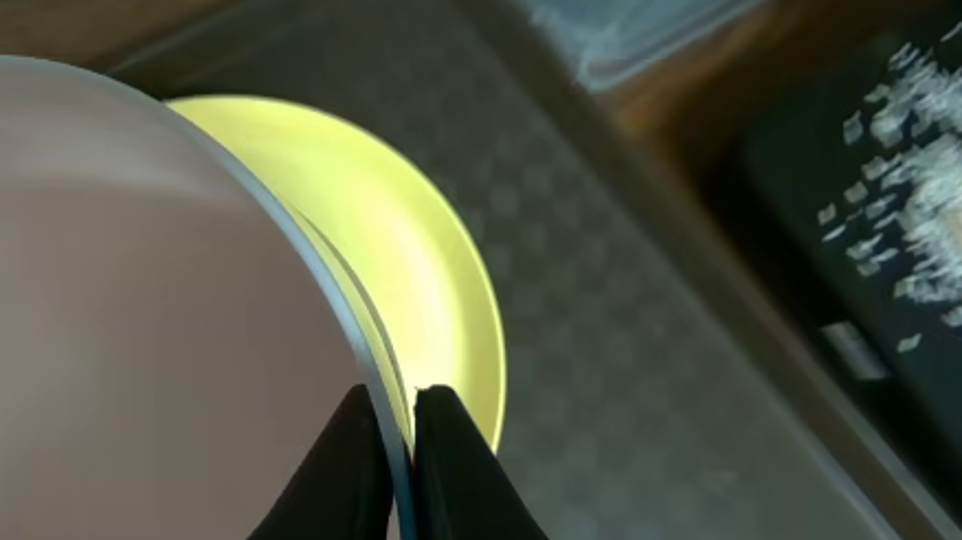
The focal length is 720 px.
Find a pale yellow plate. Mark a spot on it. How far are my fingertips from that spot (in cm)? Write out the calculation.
Where the fingertips would meet: pixel (384, 427), depth ≈ 9.5 cm
Pale yellow plate: pixel (378, 220), depth ≈ 26.2 cm
Ahead = object depth - fingertip depth = 26.2 - 9.5 = 16.7 cm
Right of the fingertips ≈ -0.4 cm
Down from the fingertips ≈ -1.7 cm
Distance = sqrt(ahead^2 + right^2 + down^2) = sqrt(16.7^2 + (-0.4)^2 + (-1.7)^2) = 16.8 cm
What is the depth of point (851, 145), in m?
0.311
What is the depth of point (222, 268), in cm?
12.3
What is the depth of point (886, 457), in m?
0.253
